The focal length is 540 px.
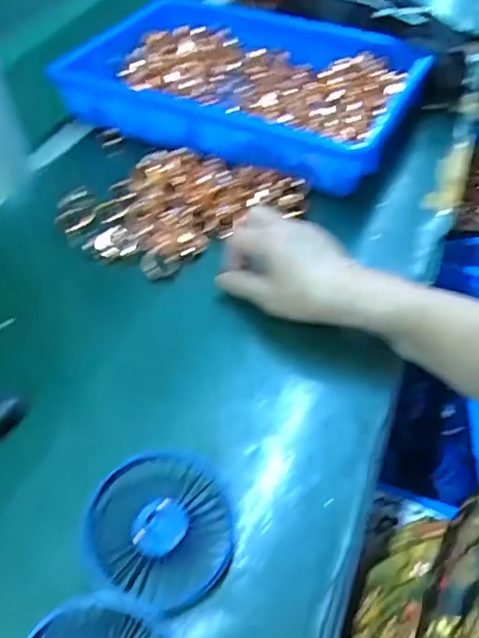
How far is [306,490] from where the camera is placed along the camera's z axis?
13.48 inches

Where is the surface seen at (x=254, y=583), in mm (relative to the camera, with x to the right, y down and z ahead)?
(9, 156, 317)

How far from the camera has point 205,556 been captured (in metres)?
0.32

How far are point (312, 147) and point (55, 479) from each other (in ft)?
1.12

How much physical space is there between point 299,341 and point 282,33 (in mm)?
420

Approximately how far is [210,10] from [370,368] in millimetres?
490

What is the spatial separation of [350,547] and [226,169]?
0.37 meters

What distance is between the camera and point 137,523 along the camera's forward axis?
0.32m

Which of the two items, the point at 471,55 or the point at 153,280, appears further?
the point at 471,55

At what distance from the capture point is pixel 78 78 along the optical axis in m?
0.55

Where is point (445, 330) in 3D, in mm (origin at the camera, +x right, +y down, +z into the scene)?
(142, 8, 371)

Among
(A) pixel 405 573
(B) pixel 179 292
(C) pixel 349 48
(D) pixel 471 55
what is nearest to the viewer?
(A) pixel 405 573

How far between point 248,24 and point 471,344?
1.558ft

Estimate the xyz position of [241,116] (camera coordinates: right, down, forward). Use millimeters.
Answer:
(2, -186, 500)

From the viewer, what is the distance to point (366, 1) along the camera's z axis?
626mm

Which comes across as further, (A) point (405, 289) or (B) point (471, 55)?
(B) point (471, 55)

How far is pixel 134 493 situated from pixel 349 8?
59.8 cm

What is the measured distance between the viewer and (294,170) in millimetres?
524

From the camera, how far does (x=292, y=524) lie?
0.33 m

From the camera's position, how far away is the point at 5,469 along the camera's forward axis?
35.6 cm

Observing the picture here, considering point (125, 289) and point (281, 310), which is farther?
point (125, 289)

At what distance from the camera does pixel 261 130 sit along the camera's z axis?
0.49 metres

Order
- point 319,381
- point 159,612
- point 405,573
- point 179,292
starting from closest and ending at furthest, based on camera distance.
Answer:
point 159,612 < point 405,573 < point 319,381 < point 179,292
